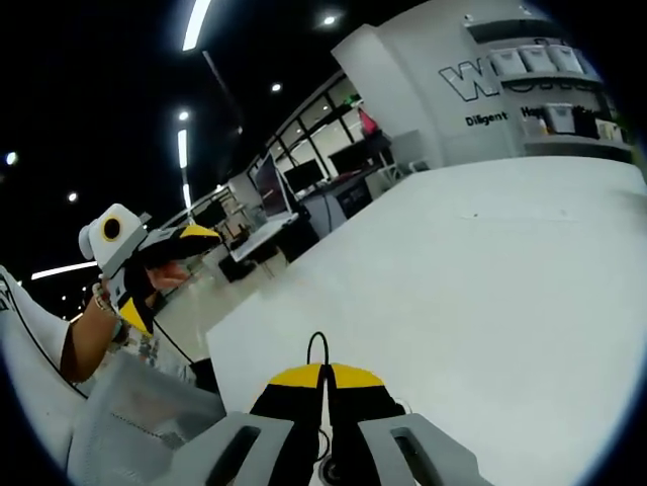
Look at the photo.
point (327, 282) camera range = 452 millimeters.
point (473, 370) depth from viewpoint = 151 millimeters.
point (327, 282) to point (368, 325) straight line = 179 millimeters.
depth reading for point (368, 325) = 288 millimeters.
real distance point (497, 310) to point (473, 370) = 84 millimeters.
distance between point (379, 361) and point (423, 238) = 292 millimeters.
greater camera distance (point (379, 361), point (320, 322)) = Point (320, 322).
further back: point (497, 310) or point (423, 238) = Point (423, 238).
